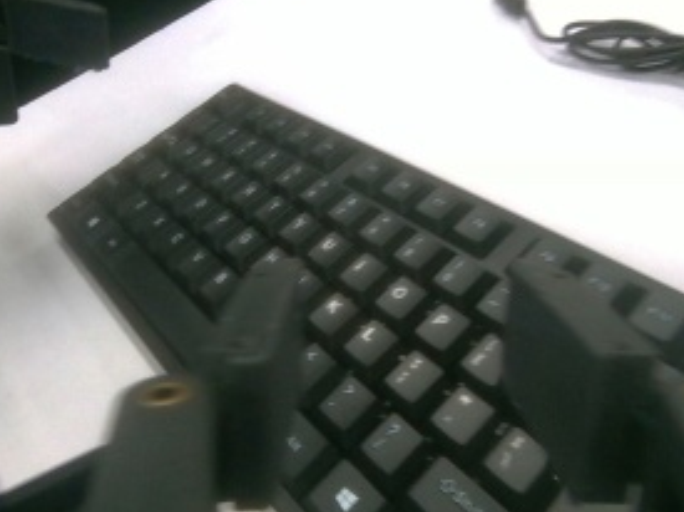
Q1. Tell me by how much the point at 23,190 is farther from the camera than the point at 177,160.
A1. 0.055 m

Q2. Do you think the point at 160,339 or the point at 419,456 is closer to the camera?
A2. the point at 419,456

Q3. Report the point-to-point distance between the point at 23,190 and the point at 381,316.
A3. 0.257 m

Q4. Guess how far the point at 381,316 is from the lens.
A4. 0.180 m

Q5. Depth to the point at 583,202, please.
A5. 0.217 m

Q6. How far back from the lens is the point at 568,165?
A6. 0.233 m

